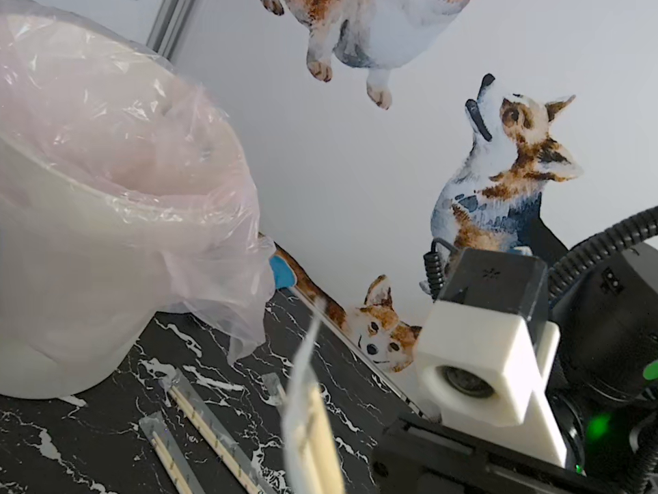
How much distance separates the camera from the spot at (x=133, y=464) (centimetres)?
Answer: 43.1 centimetres
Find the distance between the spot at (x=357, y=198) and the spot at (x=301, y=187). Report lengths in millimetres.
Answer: 97 millimetres
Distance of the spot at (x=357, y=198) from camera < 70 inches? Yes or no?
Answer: Yes
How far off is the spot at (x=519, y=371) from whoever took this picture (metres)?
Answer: 0.123 metres
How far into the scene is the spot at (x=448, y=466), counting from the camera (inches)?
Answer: 6.5 inches
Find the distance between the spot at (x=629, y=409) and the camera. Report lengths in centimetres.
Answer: 20.8 centimetres
